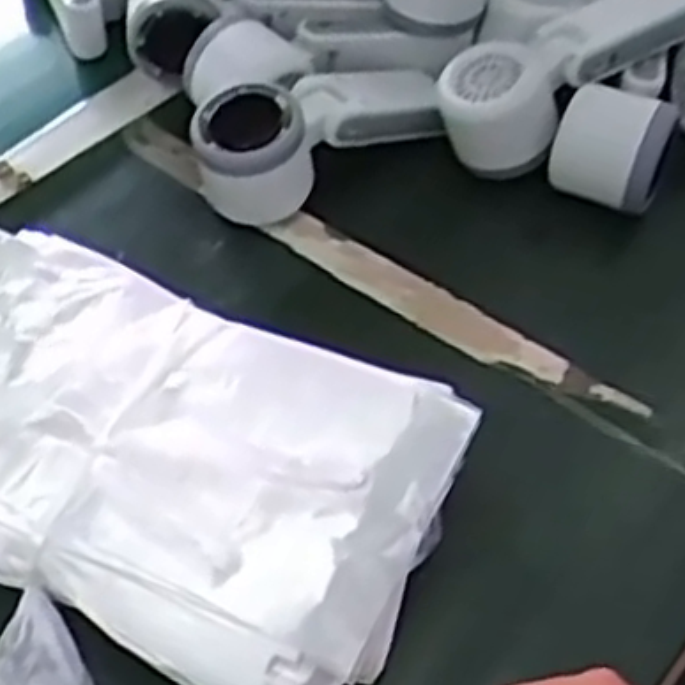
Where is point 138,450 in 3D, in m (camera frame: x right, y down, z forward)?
(-0.079, 0.042, 0.450)

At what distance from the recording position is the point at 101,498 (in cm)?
44.4

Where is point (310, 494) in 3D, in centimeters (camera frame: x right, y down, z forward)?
(-1.2, 5.8, 44.7)

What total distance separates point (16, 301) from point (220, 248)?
0.14 m

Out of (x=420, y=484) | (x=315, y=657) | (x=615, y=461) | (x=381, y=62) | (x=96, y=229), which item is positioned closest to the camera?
(x=315, y=657)

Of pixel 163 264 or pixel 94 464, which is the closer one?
pixel 94 464

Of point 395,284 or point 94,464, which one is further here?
point 395,284

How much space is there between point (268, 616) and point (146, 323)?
14.8 centimetres

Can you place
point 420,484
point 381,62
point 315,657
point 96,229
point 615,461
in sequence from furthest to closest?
1. point 381,62
2. point 96,229
3. point 615,461
4. point 420,484
5. point 315,657

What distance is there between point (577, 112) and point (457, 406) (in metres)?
0.22

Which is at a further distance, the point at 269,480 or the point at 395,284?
the point at 395,284

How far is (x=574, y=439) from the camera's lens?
561 mm

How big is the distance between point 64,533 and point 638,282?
344mm

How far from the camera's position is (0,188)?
64.4 centimetres

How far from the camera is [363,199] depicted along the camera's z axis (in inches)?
25.17

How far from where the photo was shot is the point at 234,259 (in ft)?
2.02

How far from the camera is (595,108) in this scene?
25.20 inches

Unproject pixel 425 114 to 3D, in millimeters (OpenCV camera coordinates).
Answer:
(46, -127, 659)

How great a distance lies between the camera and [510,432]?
0.56 metres

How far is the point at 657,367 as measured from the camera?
0.58 m

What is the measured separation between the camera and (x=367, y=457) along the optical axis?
1.526 ft

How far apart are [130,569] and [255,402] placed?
8.8cm

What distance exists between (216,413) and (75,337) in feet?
0.24
